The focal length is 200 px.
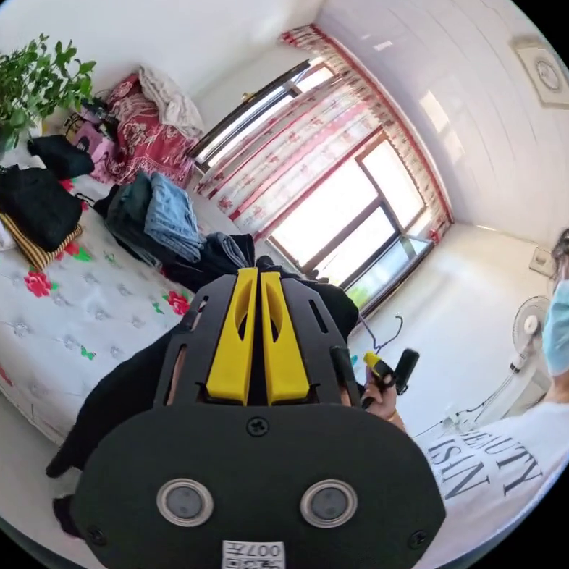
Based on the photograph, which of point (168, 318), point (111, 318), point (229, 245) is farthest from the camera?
point (229, 245)

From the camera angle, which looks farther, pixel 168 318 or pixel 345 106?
pixel 345 106

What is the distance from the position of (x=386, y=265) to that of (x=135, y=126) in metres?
3.500

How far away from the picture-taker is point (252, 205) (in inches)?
92.26

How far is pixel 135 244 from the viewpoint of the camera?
2.596ft

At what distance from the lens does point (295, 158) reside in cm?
221.7

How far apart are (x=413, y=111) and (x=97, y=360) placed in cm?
380.6

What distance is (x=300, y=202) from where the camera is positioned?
2.482 metres

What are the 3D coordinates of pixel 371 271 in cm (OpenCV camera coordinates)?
(137.4, -19.7, 309.4)

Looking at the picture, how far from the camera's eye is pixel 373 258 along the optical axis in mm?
3076

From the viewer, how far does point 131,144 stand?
89.7 centimetres

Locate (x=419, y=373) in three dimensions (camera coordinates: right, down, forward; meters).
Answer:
(1.565, 1.039, 1.958)

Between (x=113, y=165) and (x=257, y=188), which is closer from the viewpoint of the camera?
(x=113, y=165)

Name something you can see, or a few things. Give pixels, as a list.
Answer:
- black short sleeve [122, 386]
- bed [57, 328]
- potted plant [21, 96]

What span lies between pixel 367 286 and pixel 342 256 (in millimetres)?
615

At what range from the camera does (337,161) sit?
2347 mm

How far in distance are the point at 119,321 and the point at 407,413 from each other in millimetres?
2613

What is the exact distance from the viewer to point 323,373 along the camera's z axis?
0.230 feet
